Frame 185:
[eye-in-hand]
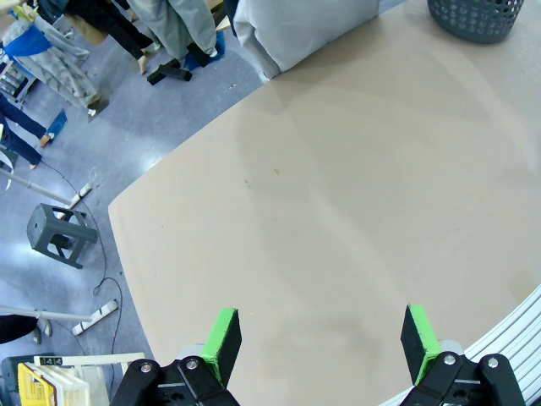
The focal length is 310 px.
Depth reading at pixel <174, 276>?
531 millimeters
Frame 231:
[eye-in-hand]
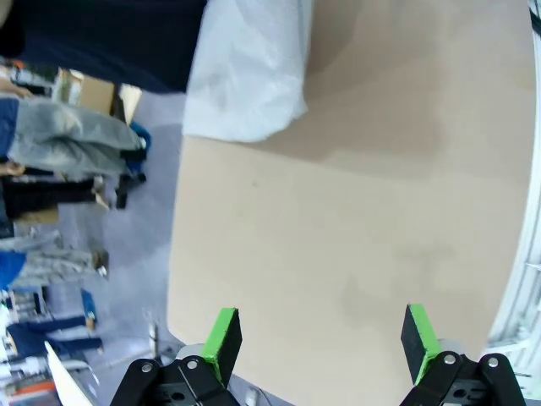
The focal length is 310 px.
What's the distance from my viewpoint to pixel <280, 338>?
485 millimeters
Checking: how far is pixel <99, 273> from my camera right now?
2439 millimeters
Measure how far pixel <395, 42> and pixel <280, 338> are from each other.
494 millimeters
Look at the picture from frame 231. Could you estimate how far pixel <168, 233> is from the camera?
1936 millimeters
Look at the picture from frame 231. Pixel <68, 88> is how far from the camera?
2160 millimeters
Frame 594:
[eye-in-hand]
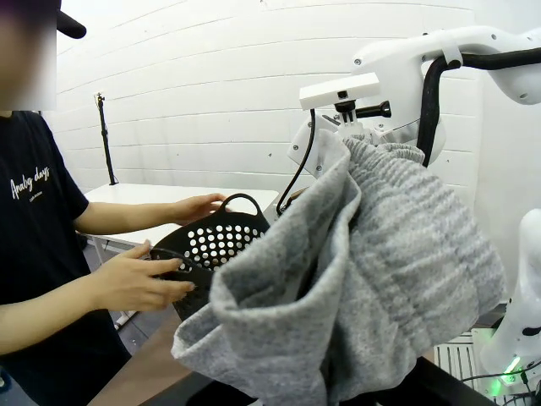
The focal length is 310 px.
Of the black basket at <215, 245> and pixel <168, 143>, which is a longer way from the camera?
pixel <168, 143>
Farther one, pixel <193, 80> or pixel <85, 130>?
pixel <85, 130>
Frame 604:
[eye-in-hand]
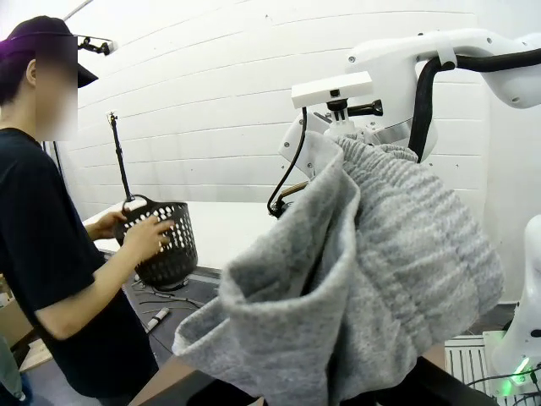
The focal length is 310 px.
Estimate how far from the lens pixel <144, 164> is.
2289 millimeters
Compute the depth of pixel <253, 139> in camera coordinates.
1909 millimeters
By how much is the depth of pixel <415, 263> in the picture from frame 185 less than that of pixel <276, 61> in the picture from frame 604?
1307 millimeters
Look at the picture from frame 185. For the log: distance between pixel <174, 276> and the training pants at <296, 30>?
496 millimeters
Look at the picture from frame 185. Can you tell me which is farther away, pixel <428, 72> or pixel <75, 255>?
pixel <75, 255>
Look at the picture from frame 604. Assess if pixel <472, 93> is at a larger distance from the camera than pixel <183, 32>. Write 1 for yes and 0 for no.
0
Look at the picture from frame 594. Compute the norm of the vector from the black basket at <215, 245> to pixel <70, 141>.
2592 millimeters
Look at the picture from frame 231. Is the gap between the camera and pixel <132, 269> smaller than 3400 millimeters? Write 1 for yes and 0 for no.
1
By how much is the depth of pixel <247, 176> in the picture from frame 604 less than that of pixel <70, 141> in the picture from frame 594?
449 millimeters
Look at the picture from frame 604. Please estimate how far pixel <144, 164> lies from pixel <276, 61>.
1307 millimeters
